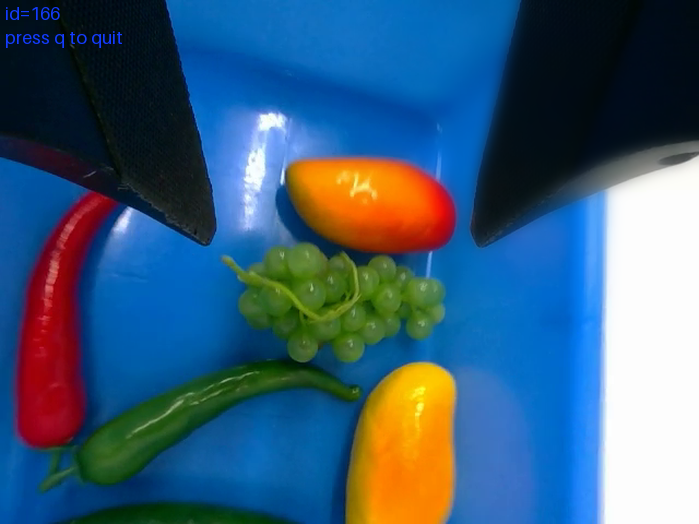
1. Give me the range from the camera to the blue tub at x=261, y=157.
283 millimetres
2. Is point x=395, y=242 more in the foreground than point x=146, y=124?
no
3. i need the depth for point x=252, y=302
242 millimetres
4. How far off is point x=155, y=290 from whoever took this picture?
254 millimetres
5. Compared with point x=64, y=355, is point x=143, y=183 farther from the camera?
no
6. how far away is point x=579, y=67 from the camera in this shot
82 millimetres
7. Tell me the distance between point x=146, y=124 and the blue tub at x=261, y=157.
191 millimetres
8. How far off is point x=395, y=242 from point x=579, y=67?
183 millimetres
